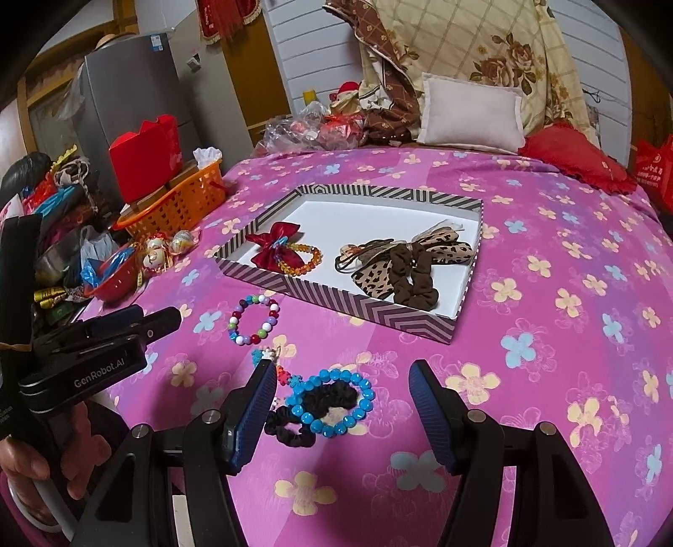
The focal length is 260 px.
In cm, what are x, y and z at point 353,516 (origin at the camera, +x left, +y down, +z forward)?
(-1.0, 15.0, 13.3)

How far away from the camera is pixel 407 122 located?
0.764 meters

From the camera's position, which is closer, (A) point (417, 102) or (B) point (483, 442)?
(B) point (483, 442)

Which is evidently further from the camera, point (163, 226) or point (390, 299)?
point (163, 226)

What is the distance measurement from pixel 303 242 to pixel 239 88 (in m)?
1.420

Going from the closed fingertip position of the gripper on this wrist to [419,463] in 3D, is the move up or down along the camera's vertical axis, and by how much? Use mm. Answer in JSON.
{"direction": "down", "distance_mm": 80}

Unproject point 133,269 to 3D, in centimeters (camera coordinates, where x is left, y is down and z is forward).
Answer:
(42.0, -6.2, 40.9)

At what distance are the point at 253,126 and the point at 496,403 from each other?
1.660 m

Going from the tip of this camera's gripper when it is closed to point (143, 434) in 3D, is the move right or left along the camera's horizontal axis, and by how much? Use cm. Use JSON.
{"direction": "left", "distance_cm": 6.6}

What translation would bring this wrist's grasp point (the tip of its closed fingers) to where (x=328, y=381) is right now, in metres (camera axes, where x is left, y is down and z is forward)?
(0.010, 0.033, 0.085)

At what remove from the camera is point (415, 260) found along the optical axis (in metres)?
0.264

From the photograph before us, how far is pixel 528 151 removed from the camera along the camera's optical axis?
56.7 centimetres

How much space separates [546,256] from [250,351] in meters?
0.385

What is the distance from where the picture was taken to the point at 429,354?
0.214 metres

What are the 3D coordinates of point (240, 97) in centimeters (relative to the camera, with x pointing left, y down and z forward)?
(57.5, -118.1, 109.5)

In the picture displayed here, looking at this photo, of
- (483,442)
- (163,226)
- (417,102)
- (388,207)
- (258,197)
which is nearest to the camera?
(483,442)

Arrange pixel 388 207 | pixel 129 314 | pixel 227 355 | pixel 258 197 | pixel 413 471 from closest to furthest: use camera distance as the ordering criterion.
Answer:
pixel 413 471
pixel 129 314
pixel 227 355
pixel 388 207
pixel 258 197

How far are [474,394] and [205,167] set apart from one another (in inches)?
27.00

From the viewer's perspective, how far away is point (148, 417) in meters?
0.213

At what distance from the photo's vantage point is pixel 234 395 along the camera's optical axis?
8.7 cm

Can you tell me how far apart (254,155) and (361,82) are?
58.2 centimetres

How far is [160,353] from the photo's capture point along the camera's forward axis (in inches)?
11.04

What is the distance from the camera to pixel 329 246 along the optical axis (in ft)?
1.161

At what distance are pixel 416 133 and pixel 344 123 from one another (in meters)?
0.280

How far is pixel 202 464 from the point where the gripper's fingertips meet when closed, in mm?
86

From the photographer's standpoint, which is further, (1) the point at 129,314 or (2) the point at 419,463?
(1) the point at 129,314

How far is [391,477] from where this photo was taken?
149mm
